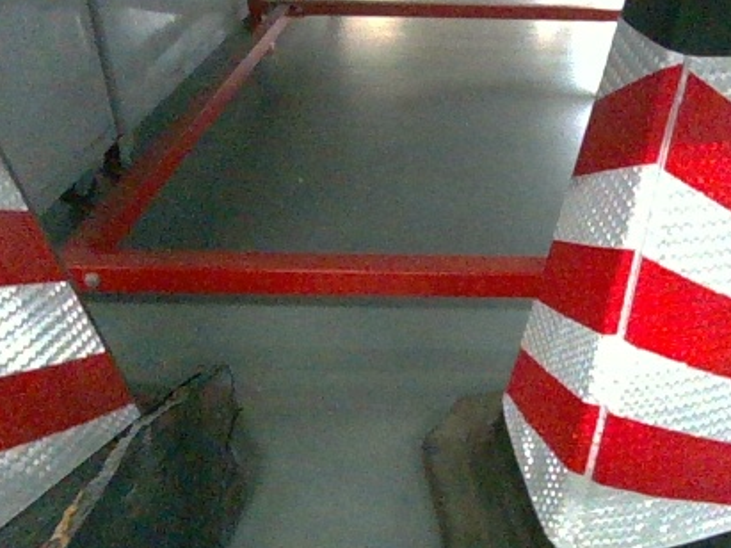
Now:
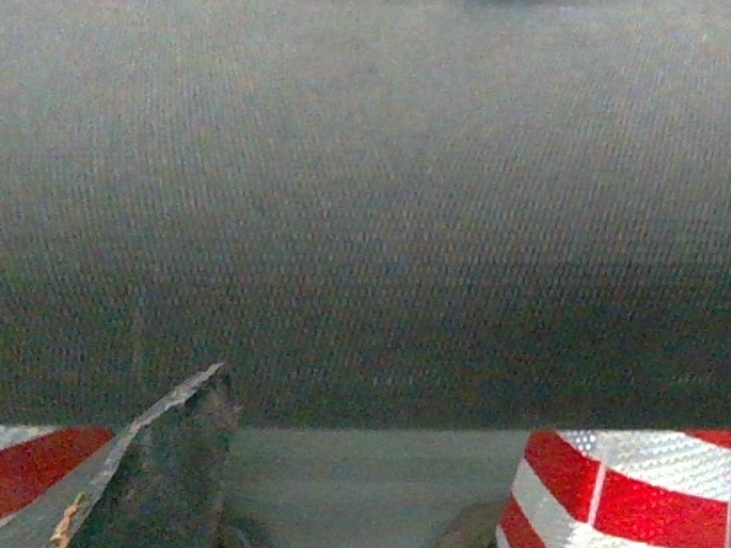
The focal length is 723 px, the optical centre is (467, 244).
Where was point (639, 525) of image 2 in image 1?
[679, 339]
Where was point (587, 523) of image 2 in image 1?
[617, 335]
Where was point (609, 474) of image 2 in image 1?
[644, 265]
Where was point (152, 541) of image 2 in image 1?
on the gripper
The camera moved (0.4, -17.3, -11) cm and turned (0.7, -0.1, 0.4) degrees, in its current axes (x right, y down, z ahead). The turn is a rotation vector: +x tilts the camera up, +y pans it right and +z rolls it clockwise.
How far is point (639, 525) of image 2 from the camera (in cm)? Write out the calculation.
Match in image 1: (679, 339)
Lens distortion: small
Without the rotation = (679, 339) rotated by (-0.7, 0.1, -0.4) degrees = (681, 347)
Shift in y = 347 - 525 = -178 px
Pixels from centre = 347 - 244 = 103 px
Depth = (focal length × move down - pixels from centre × move ahead) / shift = (723 × (-17.3) - 103 × (-11)) / (-178) = (-12507.9 - (-1133)) / (-178) = -11374.9 / (-178) = 63.9 cm
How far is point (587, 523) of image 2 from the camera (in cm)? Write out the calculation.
Match in image 1: (617, 335)
Lens distortion: small
Without the rotation = (617, 335) rotated by (-0.7, 0.1, -0.4) degrees = (619, 343)
Shift in y = 343 - 523 = -180 px
Pixels from centre = 343 - 244 = 99 px
Depth = (focal length × move down - pixels from centre × move ahead) / shift = (723 × (-17.3) - 99 × (-11)) / (-180) = (-12507.9 - (-1089)) / (-180) = -11418.9 / (-180) = 63.4 cm
